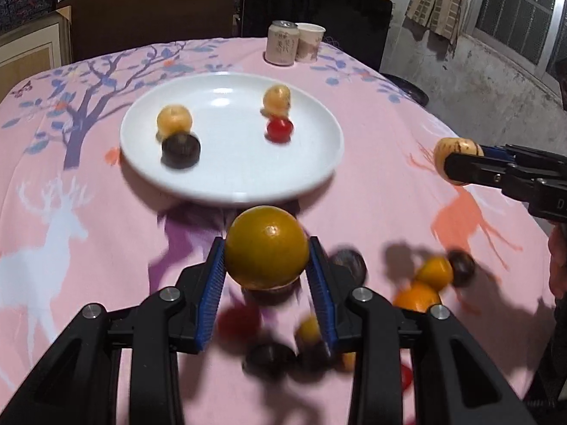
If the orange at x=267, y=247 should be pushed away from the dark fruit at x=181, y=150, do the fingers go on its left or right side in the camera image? left
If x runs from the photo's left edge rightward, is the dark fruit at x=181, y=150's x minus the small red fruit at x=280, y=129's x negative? yes
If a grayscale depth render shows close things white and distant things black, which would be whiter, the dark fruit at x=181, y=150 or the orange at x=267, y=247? the orange
